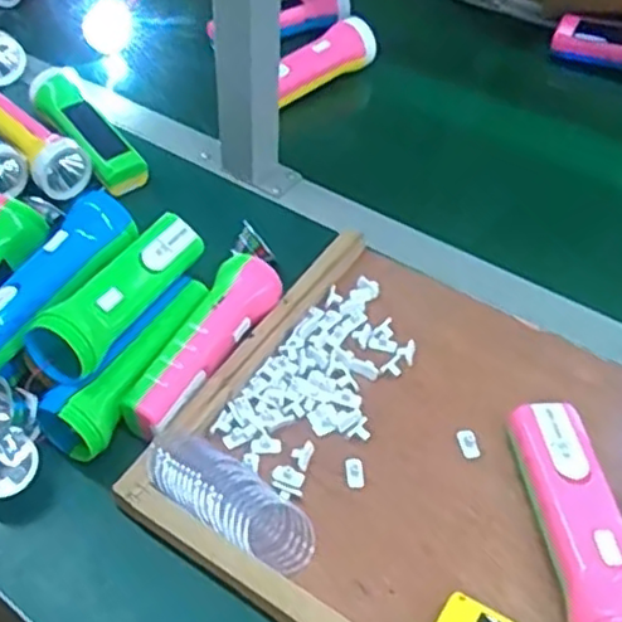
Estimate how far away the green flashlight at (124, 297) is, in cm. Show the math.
Edge pixels: (40, 370), (187, 223)
Actual size ≈ 14.8 cm
Apparent size = √((187 − 40)² + (370 − 223)²) = 208 px
Focal length ≈ 800 px
Distance from the camera = focal length × actual size ÷ apparent size = 800 × 14.8 ÷ 208 = 56.9 cm
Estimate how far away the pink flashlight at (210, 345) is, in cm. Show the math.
Edge pixels: (267, 262), (127, 425)
Actual size ≈ 15.4 cm
Apparent size = √((267 − 127)² + (425 − 262)²) = 215 px
Distance from the camera = focal length × actual size ÷ apparent size = 800 × 15.4 ÷ 215 = 57.3 cm
